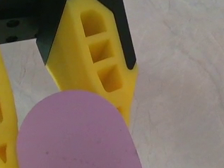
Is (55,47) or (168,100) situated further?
(168,100)

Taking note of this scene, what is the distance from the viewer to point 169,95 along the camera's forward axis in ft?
1.243

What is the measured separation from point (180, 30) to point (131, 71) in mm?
336

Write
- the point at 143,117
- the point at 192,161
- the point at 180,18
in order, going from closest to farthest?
the point at 192,161, the point at 143,117, the point at 180,18

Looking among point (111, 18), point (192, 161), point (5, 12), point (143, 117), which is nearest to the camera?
point (111, 18)

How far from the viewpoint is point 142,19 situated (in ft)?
1.450

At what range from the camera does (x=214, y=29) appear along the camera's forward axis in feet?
1.439

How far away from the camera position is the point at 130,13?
0.447 m

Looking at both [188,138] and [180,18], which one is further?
[180,18]

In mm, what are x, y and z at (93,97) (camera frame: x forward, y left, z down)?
(104, 7, 5)

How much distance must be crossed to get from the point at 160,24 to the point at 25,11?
322 mm

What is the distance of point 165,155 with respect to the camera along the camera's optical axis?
33.8cm

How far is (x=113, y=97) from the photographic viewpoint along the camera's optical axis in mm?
117

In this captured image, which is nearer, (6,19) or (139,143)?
(6,19)

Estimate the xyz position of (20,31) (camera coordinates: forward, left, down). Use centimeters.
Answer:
(15.6, 4.9, -2.8)

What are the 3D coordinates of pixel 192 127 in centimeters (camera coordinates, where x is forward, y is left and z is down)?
(35.7, -10.7, 5.7)

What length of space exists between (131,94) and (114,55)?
18 millimetres

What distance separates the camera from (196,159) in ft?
1.104

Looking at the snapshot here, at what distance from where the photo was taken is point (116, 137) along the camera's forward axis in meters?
0.099

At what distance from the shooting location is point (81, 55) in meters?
0.114

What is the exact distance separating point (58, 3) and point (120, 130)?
6.1 centimetres
